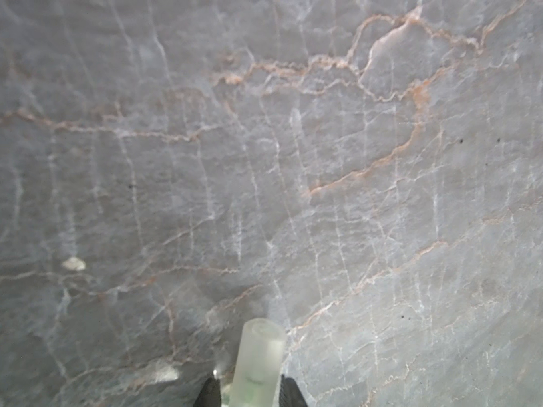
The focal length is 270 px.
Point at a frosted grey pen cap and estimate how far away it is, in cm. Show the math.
Position in the image: (251, 370)
Opposite edges: (234, 374), (277, 383)
Apparent span = √((277 − 234)² + (383 − 374)²) = 44 px
Physical span ≈ 1.5 cm
Depth = focal length × physical span ÷ apparent span = 270 × 1.5 ÷ 44 = 9.2 cm
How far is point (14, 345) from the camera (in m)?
0.068
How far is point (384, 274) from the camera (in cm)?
12.9
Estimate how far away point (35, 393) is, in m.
0.072
